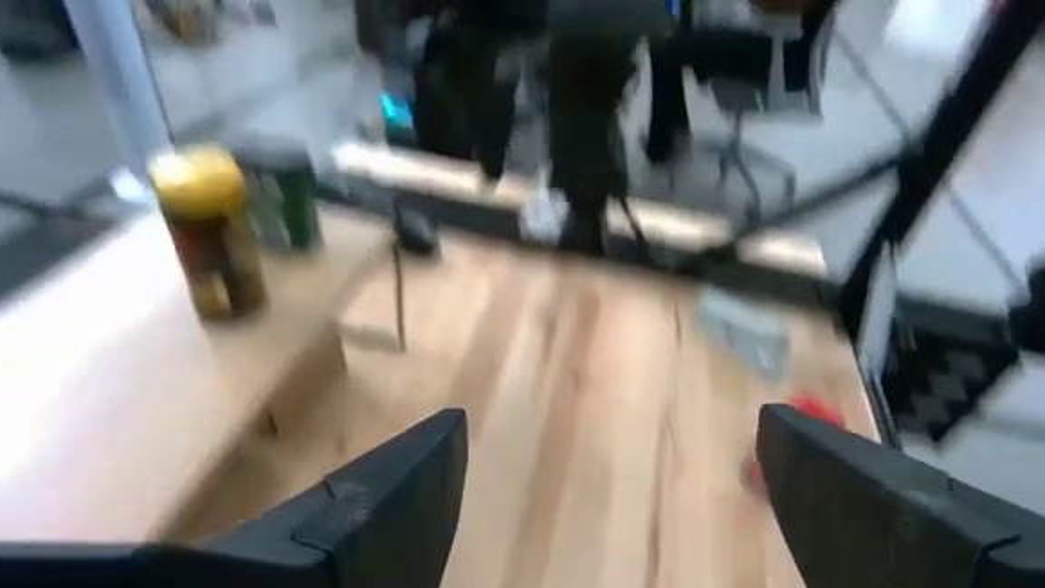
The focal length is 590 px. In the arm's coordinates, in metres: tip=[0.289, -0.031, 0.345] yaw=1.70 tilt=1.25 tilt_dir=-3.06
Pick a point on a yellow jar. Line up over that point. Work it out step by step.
Yellow jar: pixel (195, 174)
Going straight down, the gripper lands: below the picture
Gap right in the picture ≈ -0.213 m
Gap up in the picture ≈ 0.255 m
Picture right, in the arm's axes = (cos(yaw), sin(yaw)) = (cos(1.70), sin(1.70)) = (-0.129, 0.992)
Picture up, in the arm's axes = (-sin(yaw), cos(yaw)) = (-0.992, -0.129)
Move = gap right × picture right + gap up × picture up = -0.213 × (-0.129, 0.992) + 0.255 × (-0.992, -0.129) = (-0.225, -0.244) m
New position = tip + move = (0.289, -0.031) + (-0.225, -0.244) = (0.064, -0.275) m
Distance to move = √((-0.225)² + (-0.244)²) = 0.332 m
Already lined up (within 0.02 m)? 0.332 ≥ 0.02, so no
